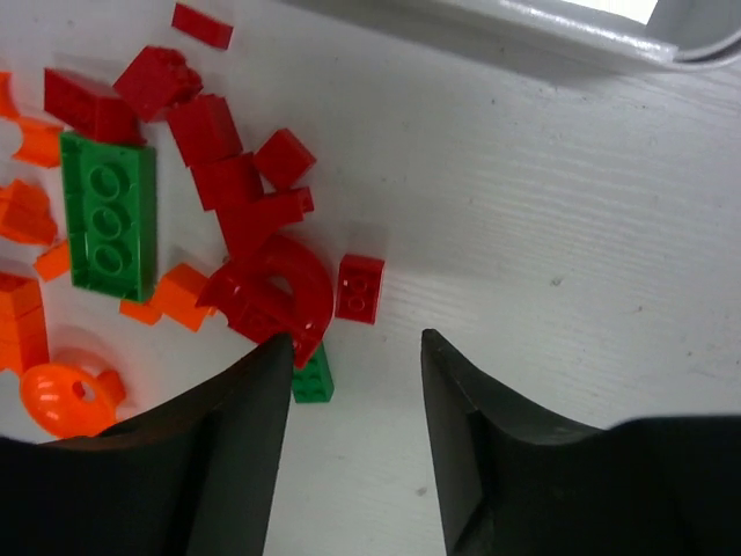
Gripper stays still; the small green studded brick at 313,385 moves. Left or right in the image to align?
A) left
B) right
B
To put the small orange brick at 52,263 where the small green studded brick at 313,385 is, should it go right or left in the photo?
A) right
B) left
A
If the robot picked up the small orange brick at 52,263, which way would it have to carry it in the image to reach the small green studded brick at 313,385, down or up?
A) up
B) down
B
